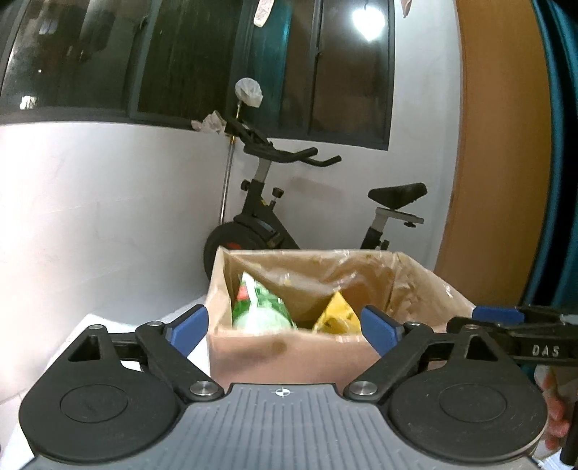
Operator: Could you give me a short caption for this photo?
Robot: A robotic gripper hovers by an open cardboard box holding colorful packages.
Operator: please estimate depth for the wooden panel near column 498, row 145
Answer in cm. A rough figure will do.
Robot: 54 cm
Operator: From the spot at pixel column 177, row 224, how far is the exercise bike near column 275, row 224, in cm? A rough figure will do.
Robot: 58 cm
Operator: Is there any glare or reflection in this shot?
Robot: Yes, a bright light reflects in the dark glass.
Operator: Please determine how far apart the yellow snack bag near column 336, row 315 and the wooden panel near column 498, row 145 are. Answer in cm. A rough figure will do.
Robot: 68 cm
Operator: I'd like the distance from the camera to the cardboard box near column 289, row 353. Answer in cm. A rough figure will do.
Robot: 20 cm
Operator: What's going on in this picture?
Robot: A black gripper with blue pads is in front of an open cardboard box holding a green-and-white package and a yellow one, with an exercise bike against a white wall behind.
